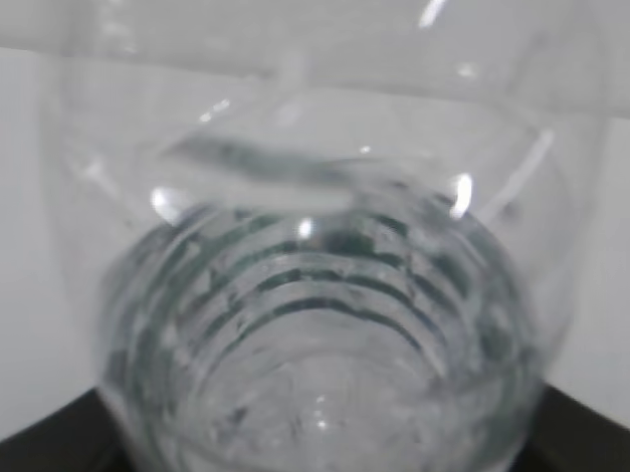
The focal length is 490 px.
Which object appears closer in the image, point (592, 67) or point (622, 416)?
point (622, 416)

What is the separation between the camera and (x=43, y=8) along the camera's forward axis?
1.416 ft

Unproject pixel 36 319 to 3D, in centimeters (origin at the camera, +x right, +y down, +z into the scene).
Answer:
(-12.2, 3.7, 22.0)

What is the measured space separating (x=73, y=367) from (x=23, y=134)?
0.208 metres

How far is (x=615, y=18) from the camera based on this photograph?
0.373 m

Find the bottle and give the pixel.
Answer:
(317, 325)

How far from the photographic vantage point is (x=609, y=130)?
0.387m

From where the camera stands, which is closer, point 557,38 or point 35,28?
point 557,38

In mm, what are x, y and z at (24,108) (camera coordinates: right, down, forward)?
(-214, -94, 365)

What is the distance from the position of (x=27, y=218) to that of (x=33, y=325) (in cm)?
8.0

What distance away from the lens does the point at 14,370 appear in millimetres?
202

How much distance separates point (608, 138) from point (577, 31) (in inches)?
3.36

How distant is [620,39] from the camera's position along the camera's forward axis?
383mm

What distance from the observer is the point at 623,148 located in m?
0.366

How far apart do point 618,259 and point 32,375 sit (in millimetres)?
289

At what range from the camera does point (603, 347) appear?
224 mm

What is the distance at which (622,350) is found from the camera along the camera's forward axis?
0.223 metres
